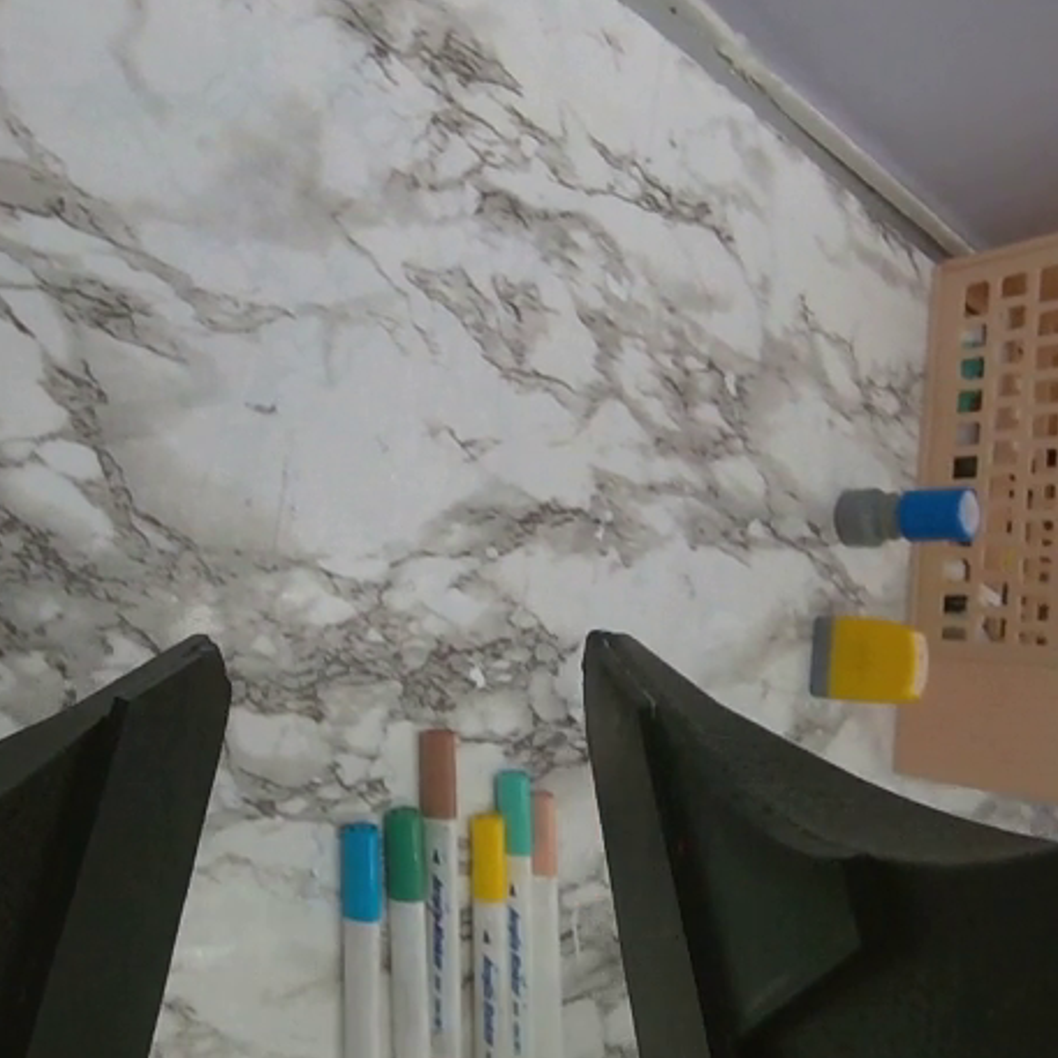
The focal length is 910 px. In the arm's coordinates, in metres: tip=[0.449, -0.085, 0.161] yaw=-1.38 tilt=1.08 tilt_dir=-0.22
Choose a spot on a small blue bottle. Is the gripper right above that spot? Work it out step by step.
Small blue bottle: at (906, 517)
Where the gripper would land: (120, 631)
Gap right in the image ≈ 0.386 m
Gap up in the image ≈ 0.051 m
Image right, in the arm's axes = (cos(yaw), sin(yaw)) = (cos(-1.38), sin(-1.38)) = (0.190, -0.982)
Image up, in the arm's axes = (-sin(yaw), cos(yaw)) = (0.982, 0.190)
Move = gap right × image right + gap up × image up = 0.386 × (0.190, -0.982) + 0.051 × (0.982, 0.190) = (0.123, -0.369) m
Target = tip + move = (0.449, -0.085) + (0.123, -0.369) = (0.572, -0.454) m
Length of the move = √(0.123² + (-0.369)²) = 0.389 m
Lined up (within 0.02 m)? 0.389 ≥ 0.02, so no
